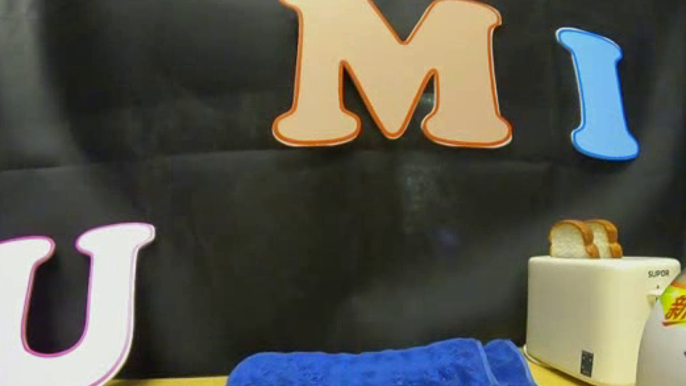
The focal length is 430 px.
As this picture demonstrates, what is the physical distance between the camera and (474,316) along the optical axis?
0.651 metres

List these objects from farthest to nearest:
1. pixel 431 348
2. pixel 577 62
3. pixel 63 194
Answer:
pixel 577 62 > pixel 63 194 > pixel 431 348

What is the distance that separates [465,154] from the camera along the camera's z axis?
66.7 centimetres

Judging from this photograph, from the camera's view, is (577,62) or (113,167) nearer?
(113,167)

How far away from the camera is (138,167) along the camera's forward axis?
2.095ft

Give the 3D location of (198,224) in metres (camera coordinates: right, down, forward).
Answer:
(-0.229, 0.047, 0.639)

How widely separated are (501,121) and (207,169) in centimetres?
48.4

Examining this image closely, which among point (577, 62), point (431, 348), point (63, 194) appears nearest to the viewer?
point (431, 348)

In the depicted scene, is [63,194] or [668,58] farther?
[668,58]

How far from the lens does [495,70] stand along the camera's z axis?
0.686 m

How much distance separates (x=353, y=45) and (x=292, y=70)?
4.02 inches

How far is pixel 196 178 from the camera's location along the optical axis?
0.642 m

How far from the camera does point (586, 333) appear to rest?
432mm

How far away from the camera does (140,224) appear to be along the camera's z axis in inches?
25.04

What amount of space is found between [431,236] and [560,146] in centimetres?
31.4

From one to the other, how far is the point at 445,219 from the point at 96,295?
561mm

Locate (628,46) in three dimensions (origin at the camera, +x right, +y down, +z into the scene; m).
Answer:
(0.607, -0.429, 0.750)

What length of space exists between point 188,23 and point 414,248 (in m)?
0.588

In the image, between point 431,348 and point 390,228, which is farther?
point 390,228

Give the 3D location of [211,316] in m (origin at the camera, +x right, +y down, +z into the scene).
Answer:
(-0.218, 0.214, 0.631)

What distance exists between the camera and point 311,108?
0.620 metres

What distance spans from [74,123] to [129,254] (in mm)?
294

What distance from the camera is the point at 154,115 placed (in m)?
0.641
